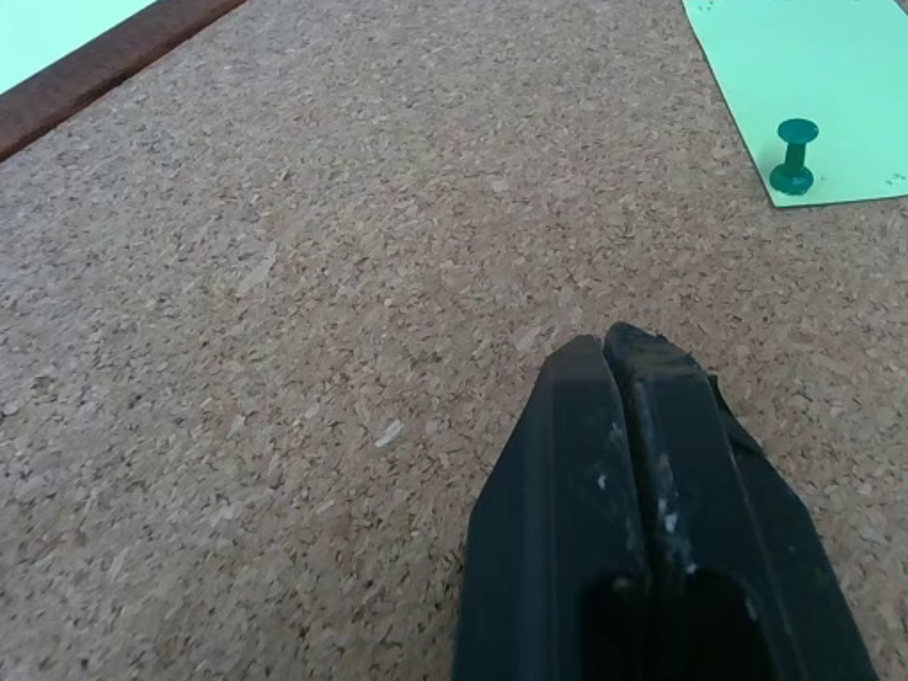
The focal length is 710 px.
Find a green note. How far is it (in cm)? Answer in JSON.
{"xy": [828, 54], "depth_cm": 15.8}
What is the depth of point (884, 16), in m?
0.168
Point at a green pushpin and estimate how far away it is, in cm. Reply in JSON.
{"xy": [793, 178], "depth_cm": 12.9}
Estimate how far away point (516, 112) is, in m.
0.148
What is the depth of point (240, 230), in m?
0.129
